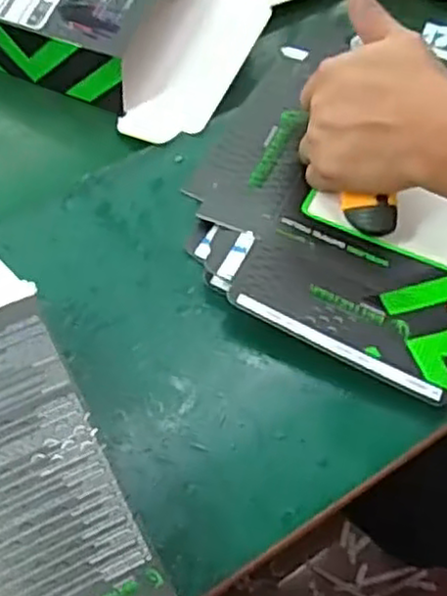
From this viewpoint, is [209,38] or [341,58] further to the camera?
[209,38]

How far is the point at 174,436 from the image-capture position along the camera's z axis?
1.450 feet

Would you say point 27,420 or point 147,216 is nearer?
point 27,420

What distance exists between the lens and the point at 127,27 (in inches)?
22.62

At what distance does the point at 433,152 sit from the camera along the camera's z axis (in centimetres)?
48.3

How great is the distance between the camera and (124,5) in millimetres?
576

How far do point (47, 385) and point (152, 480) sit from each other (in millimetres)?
94

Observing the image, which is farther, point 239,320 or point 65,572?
point 239,320

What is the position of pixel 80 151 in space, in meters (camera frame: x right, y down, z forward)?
(-0.116, -0.119, 0.578)

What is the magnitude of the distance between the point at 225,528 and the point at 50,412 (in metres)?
0.128

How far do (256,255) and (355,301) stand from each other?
0.244ft

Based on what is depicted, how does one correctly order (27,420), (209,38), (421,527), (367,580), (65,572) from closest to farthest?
(65,572) < (27,420) < (209,38) < (421,527) < (367,580)

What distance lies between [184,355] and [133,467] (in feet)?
0.281

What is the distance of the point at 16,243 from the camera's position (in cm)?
52.2

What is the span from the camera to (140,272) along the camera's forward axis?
513 millimetres

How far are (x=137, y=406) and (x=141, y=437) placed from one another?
22 millimetres

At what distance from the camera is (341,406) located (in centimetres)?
45.8

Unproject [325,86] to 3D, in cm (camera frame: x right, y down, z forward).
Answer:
(7.2, -15.1, 51.7)

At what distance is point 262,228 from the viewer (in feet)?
1.711

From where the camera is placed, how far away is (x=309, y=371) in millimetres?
472

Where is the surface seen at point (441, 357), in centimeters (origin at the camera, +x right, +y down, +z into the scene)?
(14.2, 3.9, 47.6)

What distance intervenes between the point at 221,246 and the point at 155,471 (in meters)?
0.165

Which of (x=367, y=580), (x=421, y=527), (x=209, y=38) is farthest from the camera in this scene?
(x=367, y=580)
